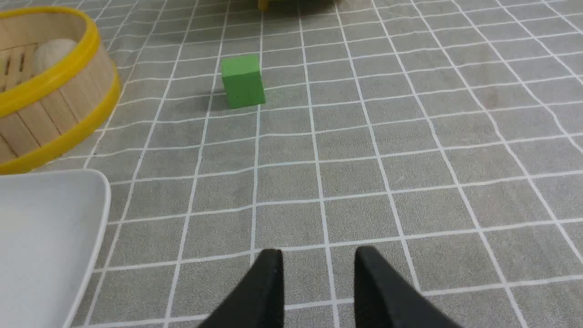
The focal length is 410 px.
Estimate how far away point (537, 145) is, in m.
0.32
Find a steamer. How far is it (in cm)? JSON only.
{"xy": [55, 113], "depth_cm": 35.8}
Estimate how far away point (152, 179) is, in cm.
33.7
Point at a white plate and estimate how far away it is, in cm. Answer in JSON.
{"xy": [41, 236], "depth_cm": 29.3}
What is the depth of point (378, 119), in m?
0.37
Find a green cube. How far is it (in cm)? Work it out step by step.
Location: (242, 81)
Edges: (238, 56), (246, 106)
Size in the image = √((246 − 238)² + (106 − 56)²) = 51 px
Actual size ≈ 4.9 cm
Distance = focal length × actual size ÷ size in the image = 410 × 4.9 ÷ 51 = 39.4 cm
